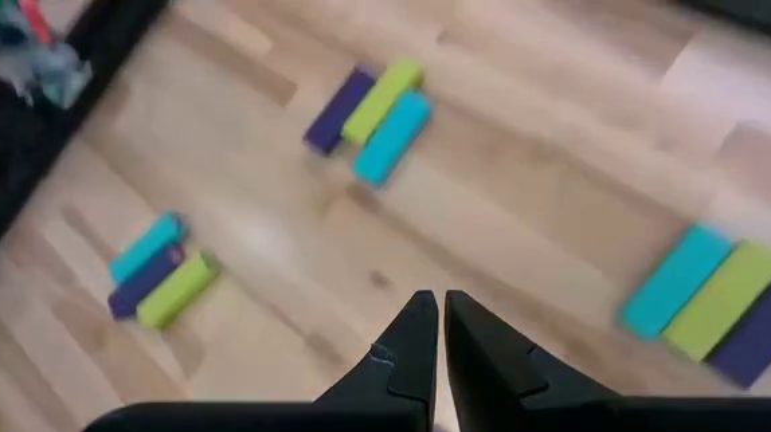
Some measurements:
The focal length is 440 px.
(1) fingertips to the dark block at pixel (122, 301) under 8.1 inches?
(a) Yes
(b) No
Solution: (b)
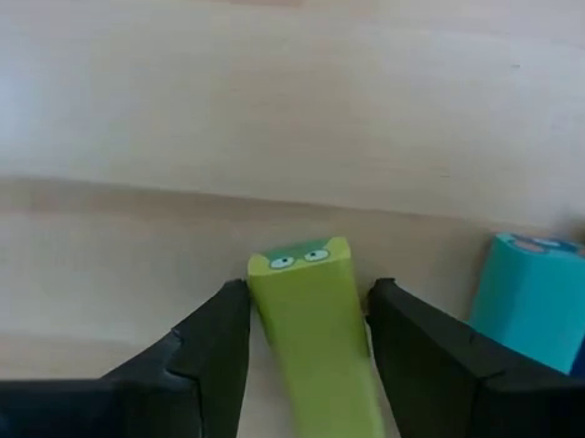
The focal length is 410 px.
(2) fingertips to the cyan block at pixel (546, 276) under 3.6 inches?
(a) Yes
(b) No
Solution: (a)
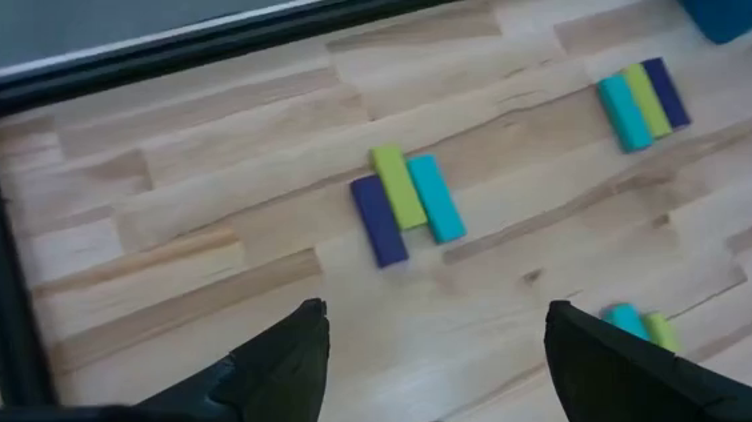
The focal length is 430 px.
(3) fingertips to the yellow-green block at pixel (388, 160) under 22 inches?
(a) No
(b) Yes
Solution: (b)
